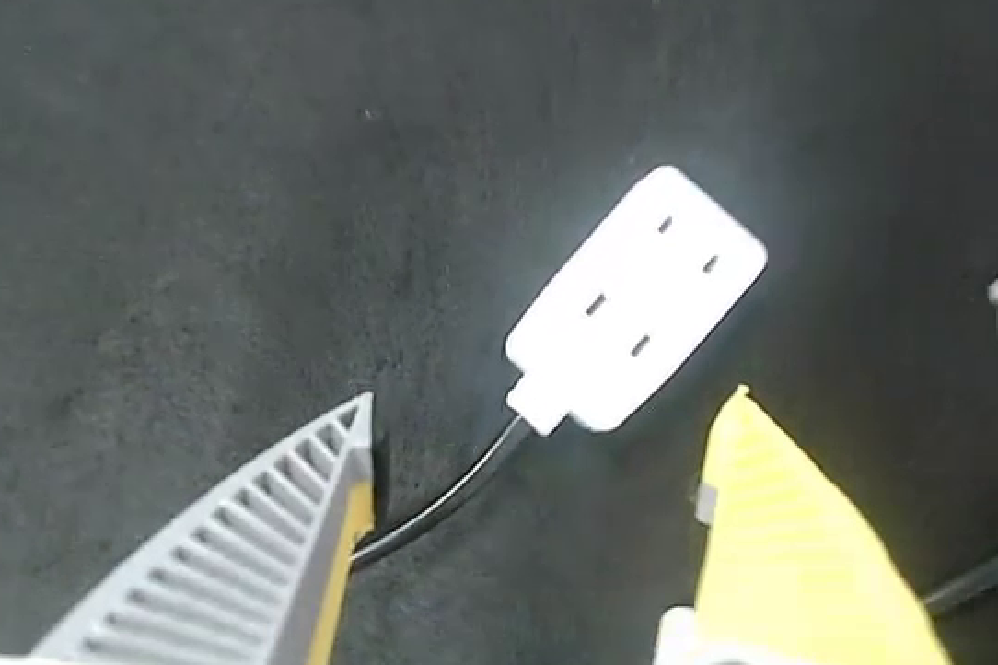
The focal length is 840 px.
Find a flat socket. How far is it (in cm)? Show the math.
Location: (638, 301)
Edge pixels: (528, 422), (719, 205)
Apparent size = √((719 − 528)² + (422 − 205)²) = 289 px
Real size ≈ 5.8 cm
Distance = focal length × real size / apparent size = 840 × 5.8 / 289 = 16.9 cm
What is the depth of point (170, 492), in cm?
19.0
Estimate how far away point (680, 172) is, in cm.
18.5
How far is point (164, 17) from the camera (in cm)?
19.1
